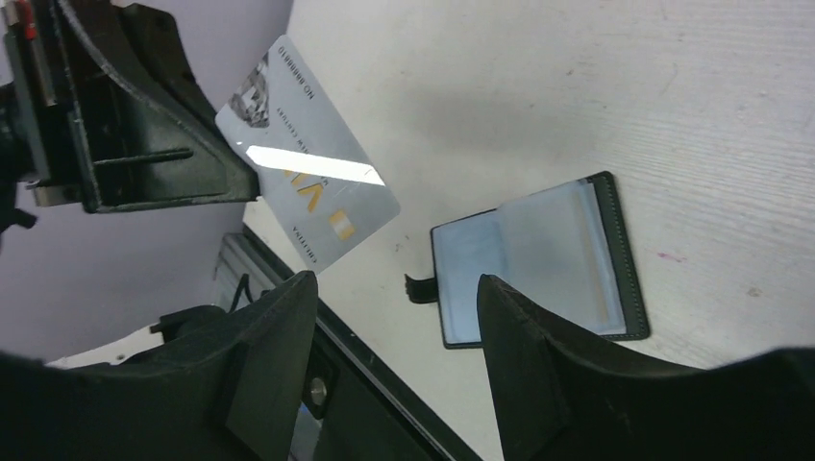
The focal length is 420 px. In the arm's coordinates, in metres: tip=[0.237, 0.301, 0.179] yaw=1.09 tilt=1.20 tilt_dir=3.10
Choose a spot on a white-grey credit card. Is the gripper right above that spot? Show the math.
White-grey credit card: pixel (332, 202)
Spot straight below the gripper: (597, 282)
Error right in the picture ≈ -0.030 m
Error up in the picture ≈ 0.032 m
Picture right, in the arm's axes = (cos(yaw), sin(yaw)) = (cos(1.09), sin(1.09)) = (0.462, 0.887)
Picture up, in the arm's axes = (-sin(yaw), cos(yaw)) = (-0.887, 0.462)
Move = error right × picture right + error up × picture up = -0.030 × (0.462, 0.887) + 0.032 × (-0.887, 0.462) = (-0.042, -0.012) m
Target = tip + move = (0.237, 0.301) + (-0.042, -0.012) = (0.195, 0.289) m
Distance to move = √((-0.042)² + (-0.012)²) = 0.044 m
Lined up (within 0.02 m)? 0.044 ≥ 0.02, so no
